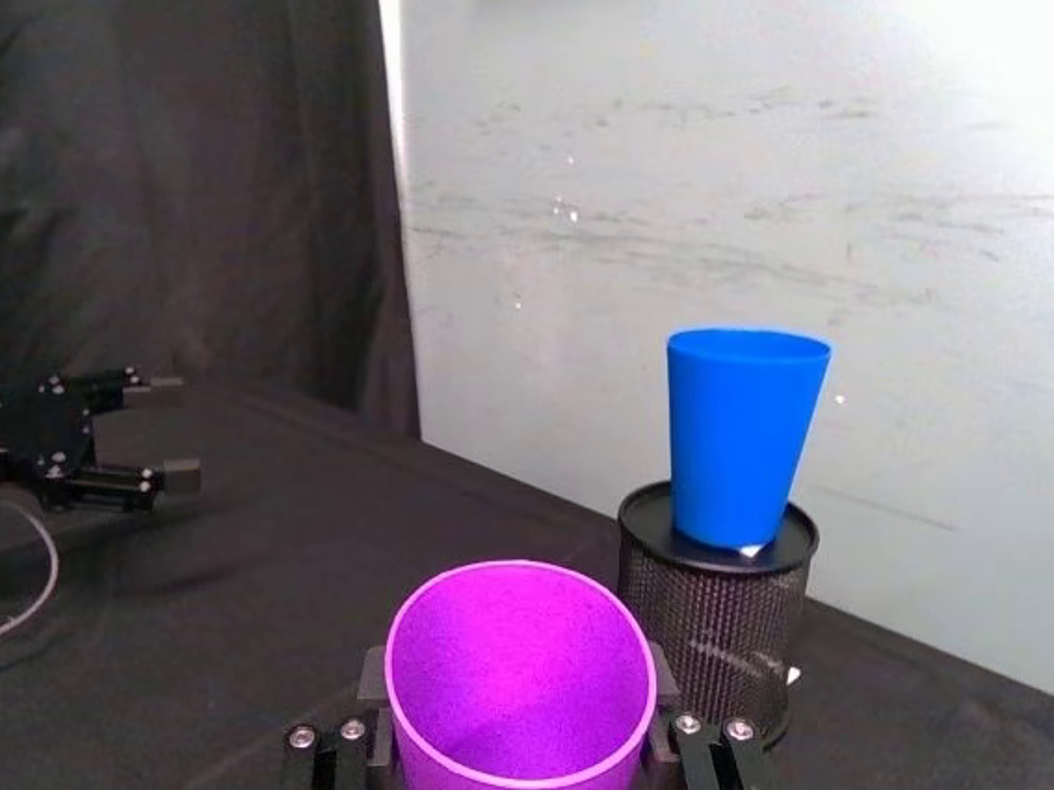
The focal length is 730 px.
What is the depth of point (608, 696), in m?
0.16
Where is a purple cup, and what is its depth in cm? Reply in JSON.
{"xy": [521, 670], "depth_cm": 16.9}
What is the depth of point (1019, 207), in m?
0.53
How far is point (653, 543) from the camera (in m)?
0.31
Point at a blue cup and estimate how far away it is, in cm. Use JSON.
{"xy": [744, 389], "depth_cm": 27.3}
